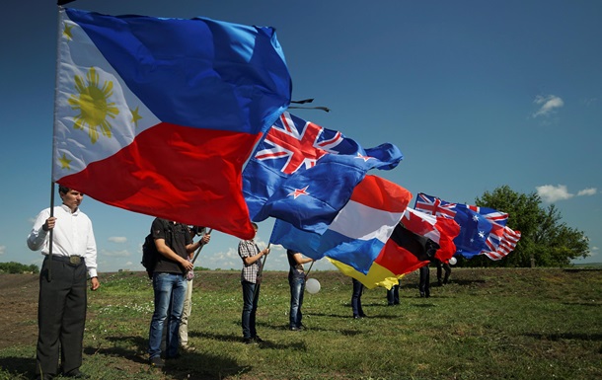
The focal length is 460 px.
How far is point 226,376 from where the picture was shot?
21.4ft

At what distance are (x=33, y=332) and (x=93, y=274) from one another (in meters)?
5.11

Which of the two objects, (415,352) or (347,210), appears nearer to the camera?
(415,352)

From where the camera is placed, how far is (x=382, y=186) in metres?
9.98

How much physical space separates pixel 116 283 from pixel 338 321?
22351 millimetres

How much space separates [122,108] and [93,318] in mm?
9283

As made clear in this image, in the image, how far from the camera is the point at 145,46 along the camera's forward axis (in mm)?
5957

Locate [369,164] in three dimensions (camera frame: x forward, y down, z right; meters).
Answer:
(8.90, -0.50, 1.33)

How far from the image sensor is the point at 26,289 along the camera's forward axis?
25.9 m

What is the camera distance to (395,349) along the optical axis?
27.3ft

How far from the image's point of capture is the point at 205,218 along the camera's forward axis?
557cm

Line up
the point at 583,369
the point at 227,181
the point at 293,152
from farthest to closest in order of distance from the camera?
the point at 293,152
the point at 583,369
the point at 227,181

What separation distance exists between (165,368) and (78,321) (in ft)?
5.10

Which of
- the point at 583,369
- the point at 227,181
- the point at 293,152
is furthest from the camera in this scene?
the point at 293,152

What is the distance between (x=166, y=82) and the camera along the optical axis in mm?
5949

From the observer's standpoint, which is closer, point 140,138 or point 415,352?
point 140,138

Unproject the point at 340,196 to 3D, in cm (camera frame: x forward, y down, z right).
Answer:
(788, 12, 69)

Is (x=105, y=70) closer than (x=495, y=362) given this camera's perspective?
Yes

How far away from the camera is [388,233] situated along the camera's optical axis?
947cm

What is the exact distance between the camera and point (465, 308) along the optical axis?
52.3 feet

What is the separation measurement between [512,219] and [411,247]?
53273 millimetres

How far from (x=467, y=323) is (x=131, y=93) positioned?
10156 millimetres

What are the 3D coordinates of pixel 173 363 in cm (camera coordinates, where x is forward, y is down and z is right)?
(705, 266, -196)
